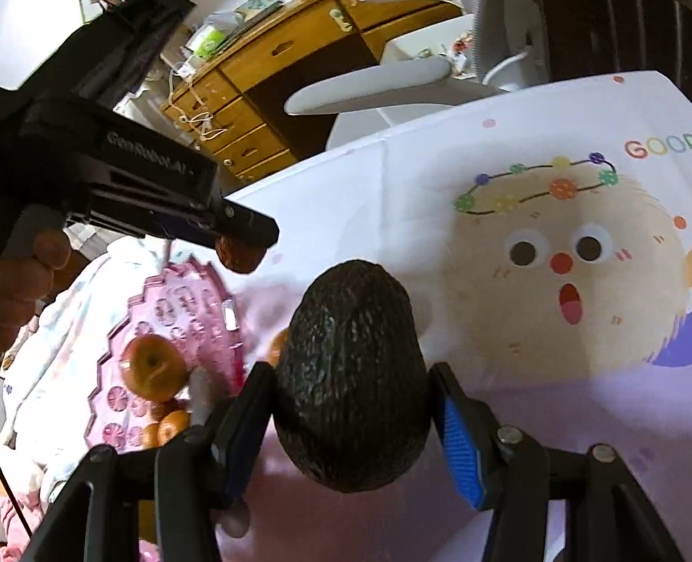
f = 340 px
camera range to the spot at (x=249, y=44) (mm) = 895
depth reading for the brown fruit @ (x=239, y=256) (mm) = 185
measured depth of the orange-brown fruit @ (x=154, y=367) (mm) = 257
nearest to cam (the wooden desk @ (x=260, y=83)|the spot at (x=417, y=56)) = spot at (x=417, y=56)
lens-to-dark avocado @ (x=353, y=376) distance (mm) = 91
distance the wooden desk @ (x=260, y=83) to the pink plastic tray @ (x=172, y=320) (mm) = 1083
